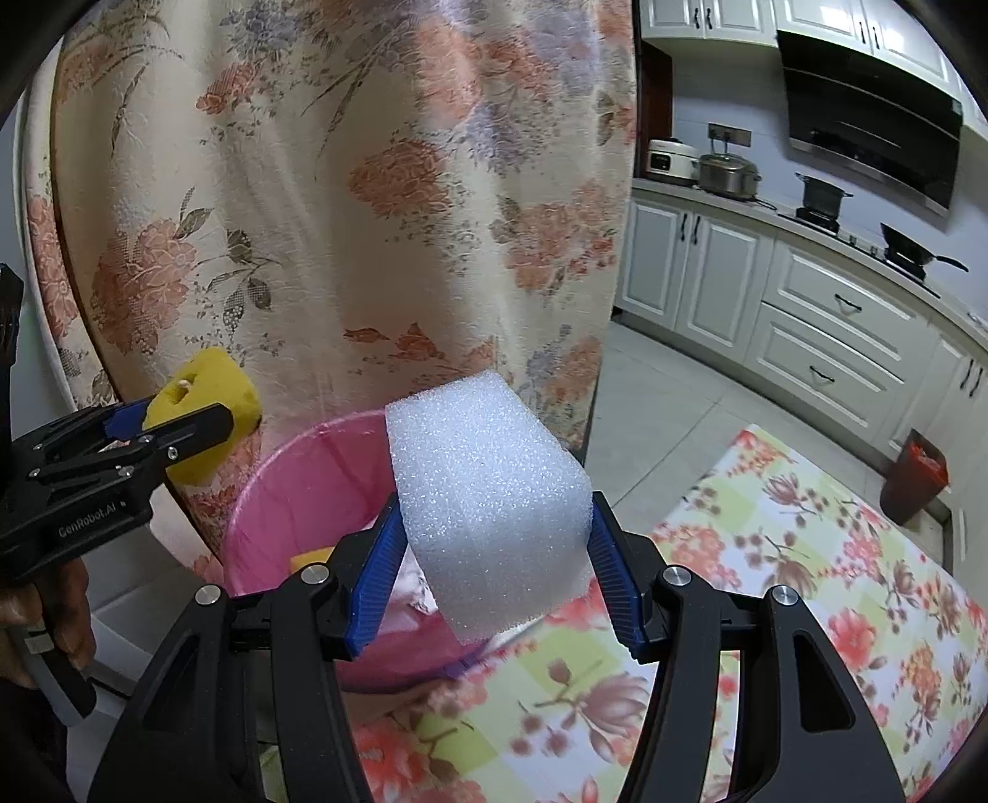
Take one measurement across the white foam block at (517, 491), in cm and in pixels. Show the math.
Actual size ≈ 5.2 cm
Edge pixels: (407, 532), (582, 468)
Size in the image = √((582 - 407)² + (532 - 468)²) = 186 px
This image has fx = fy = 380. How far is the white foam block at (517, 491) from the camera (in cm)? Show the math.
Distance = focal length × actual size / size in the image = 380 × 5.2 / 186 = 10.6 cm
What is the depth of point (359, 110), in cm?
21.5
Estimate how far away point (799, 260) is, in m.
1.021
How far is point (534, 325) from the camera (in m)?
0.461
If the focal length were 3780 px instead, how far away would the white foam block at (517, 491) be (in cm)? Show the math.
Distance = focal length × actual size / size in the image = 3780 × 5.2 / 186 = 105.7 cm
